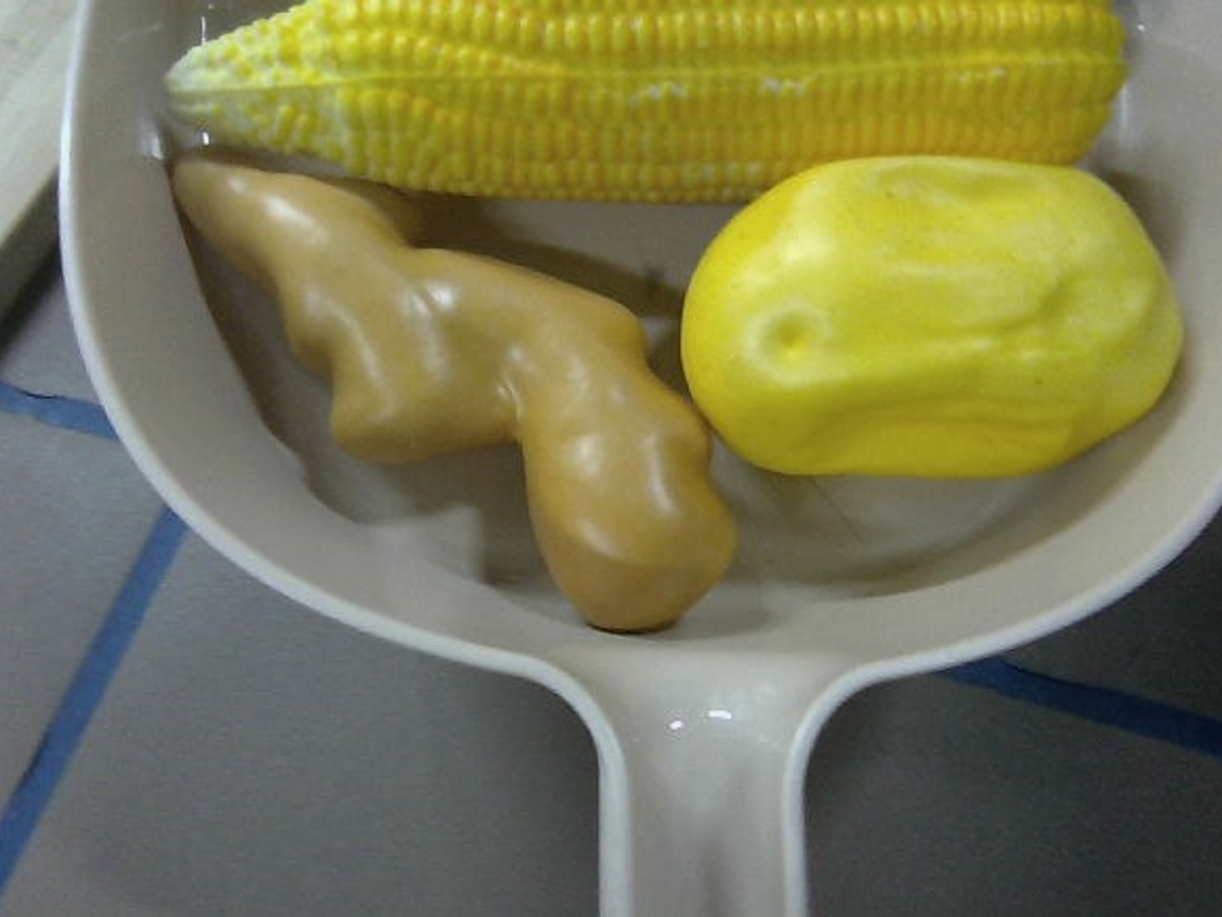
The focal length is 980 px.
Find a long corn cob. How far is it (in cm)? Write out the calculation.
Pixel: (654, 93)
Endpoints: (171, 102), (1111, 102)
Span in pixels = 1111 − 171 = 940 px
Actual span ≈ 18.0 cm
Distance from the camera = focal length × actual span / span in pixels = 980 × 18.0 / 940 = 18.8 cm
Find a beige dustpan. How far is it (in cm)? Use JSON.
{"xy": [706, 759], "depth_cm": 14.9}
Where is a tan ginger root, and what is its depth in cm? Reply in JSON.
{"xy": [491, 401], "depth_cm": 18.5}
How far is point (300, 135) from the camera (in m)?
0.185
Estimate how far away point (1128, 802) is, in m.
0.247
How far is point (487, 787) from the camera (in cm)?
24.8
